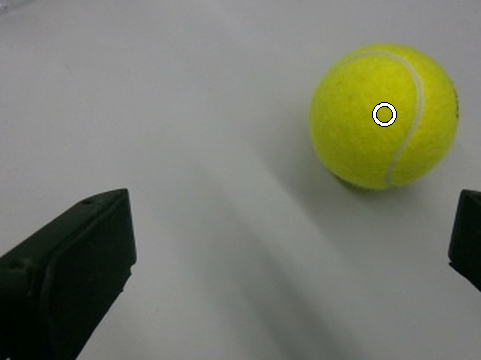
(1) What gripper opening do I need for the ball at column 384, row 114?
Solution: Approx. 61 mm
